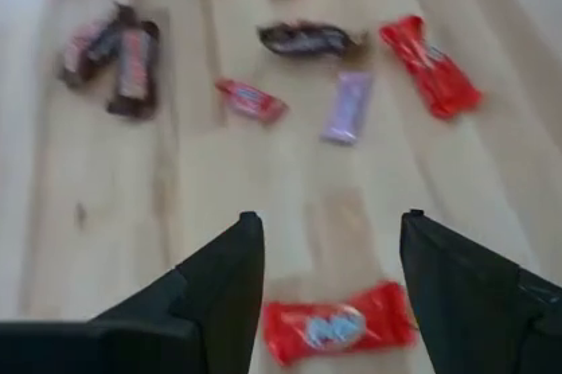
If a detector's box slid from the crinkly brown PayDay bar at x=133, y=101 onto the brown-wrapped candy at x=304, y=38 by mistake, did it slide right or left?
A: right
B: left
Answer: A: right
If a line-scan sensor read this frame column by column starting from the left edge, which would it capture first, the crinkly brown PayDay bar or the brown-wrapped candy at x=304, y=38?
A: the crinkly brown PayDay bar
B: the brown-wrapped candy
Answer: A: the crinkly brown PayDay bar
